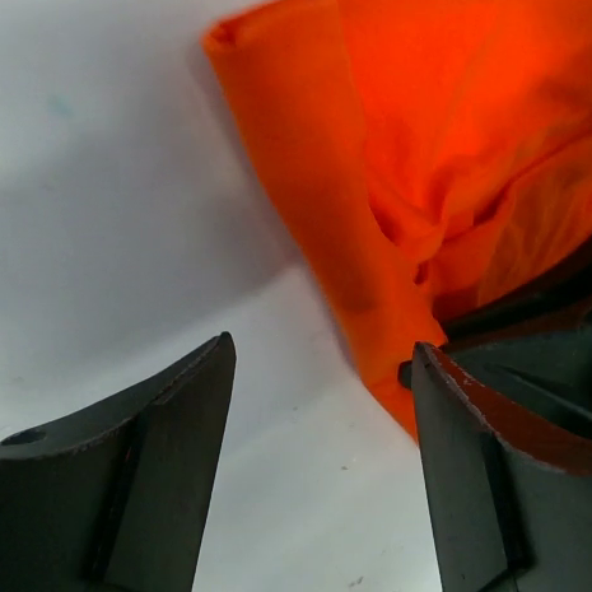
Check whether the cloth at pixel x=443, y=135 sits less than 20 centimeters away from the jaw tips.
yep
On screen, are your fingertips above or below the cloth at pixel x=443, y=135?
below
